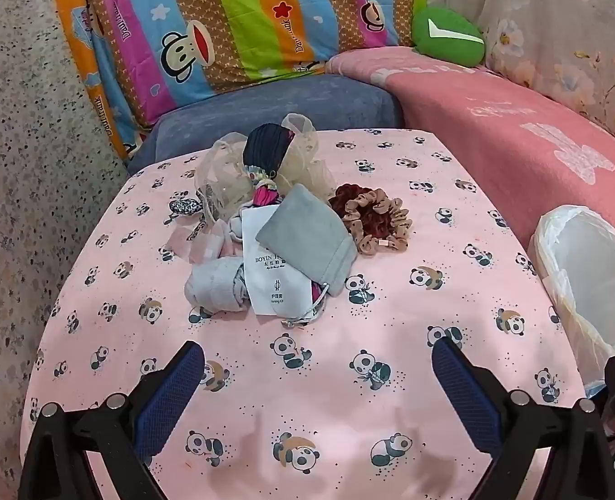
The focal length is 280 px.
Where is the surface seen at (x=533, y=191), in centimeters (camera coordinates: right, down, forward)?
(42.4, -11.5, 39.2)

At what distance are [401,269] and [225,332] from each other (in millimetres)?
187

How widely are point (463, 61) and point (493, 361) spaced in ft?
4.185

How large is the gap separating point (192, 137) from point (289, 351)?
0.599m

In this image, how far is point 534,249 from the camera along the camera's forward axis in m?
0.264

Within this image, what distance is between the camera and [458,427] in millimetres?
164

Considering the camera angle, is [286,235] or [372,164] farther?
[372,164]

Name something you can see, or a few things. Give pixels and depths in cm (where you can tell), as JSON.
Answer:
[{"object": "white printed card", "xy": [269, 277], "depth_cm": 25.9}, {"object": "pink panda-print table", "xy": [360, 418], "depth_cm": 18.5}, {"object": "striped cartoon pillow", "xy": [233, 22]}, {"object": "crumpled grey cloth", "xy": [215, 284], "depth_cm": 24.1}, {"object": "blue seat cushion", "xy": [278, 100], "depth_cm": 76.2}, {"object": "grey drawstring pouch", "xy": [303, 234], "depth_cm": 26.2}]

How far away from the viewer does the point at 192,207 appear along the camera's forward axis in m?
0.353

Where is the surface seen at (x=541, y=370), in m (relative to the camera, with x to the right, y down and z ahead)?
(0.218, 0.111, 0.173)

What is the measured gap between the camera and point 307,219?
26.8cm

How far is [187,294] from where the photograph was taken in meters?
0.253

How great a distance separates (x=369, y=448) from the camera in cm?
16.7

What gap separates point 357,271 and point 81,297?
380 mm

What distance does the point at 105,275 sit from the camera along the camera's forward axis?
325 millimetres

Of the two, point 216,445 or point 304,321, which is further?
point 304,321

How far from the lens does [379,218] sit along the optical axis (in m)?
0.297

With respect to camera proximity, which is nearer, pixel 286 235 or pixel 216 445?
pixel 216 445
